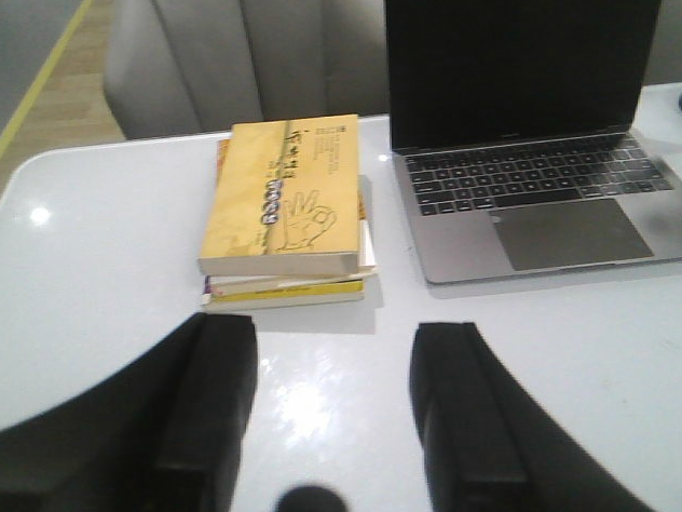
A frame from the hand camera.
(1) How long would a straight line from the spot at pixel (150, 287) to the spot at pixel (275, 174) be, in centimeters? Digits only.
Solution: 16.9
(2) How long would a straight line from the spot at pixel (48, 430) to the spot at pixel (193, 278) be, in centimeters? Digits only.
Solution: 48.0
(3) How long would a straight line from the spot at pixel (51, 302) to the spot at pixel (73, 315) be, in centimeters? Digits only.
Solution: 3.3
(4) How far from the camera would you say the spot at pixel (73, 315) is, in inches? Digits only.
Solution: 20.3
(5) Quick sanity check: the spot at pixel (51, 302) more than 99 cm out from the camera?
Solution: no
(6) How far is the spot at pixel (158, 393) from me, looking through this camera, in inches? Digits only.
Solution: 3.3
